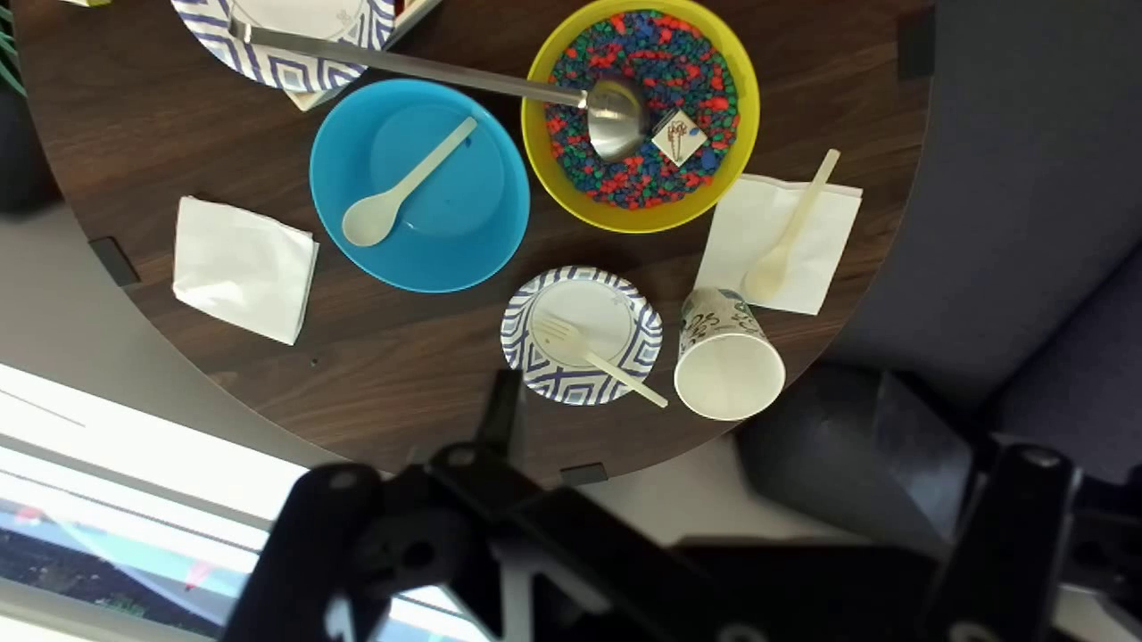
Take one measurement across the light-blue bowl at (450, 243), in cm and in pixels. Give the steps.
True span ≈ 17.6 cm
Edges: (316, 134), (522, 237)
Span in the image = √((522 - 316)² + (237 - 134)²) = 230 px
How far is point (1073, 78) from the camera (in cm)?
109.8
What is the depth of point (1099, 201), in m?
1.201
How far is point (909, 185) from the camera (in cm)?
56.7
